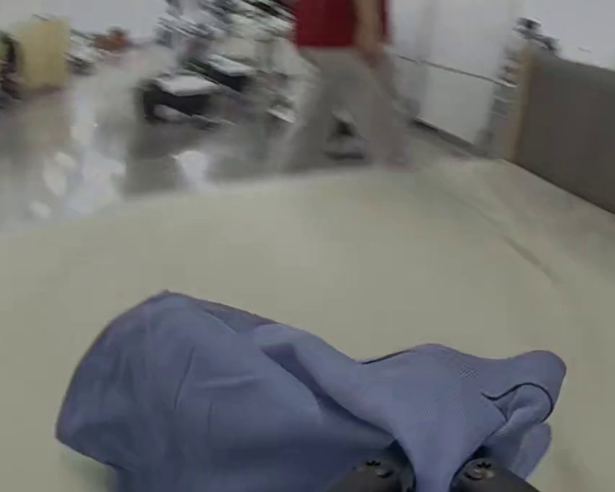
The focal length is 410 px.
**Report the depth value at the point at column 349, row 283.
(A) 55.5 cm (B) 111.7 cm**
(A) 55.5 cm

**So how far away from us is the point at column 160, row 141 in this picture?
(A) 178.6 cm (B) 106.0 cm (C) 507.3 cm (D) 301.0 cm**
(D) 301.0 cm

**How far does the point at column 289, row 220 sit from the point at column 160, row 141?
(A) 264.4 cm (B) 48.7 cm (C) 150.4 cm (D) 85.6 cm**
(A) 264.4 cm

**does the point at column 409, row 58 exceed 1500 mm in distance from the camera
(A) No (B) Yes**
(B) Yes

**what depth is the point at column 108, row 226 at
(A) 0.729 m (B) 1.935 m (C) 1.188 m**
(A) 0.729 m

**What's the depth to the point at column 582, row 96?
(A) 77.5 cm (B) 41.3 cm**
(A) 77.5 cm

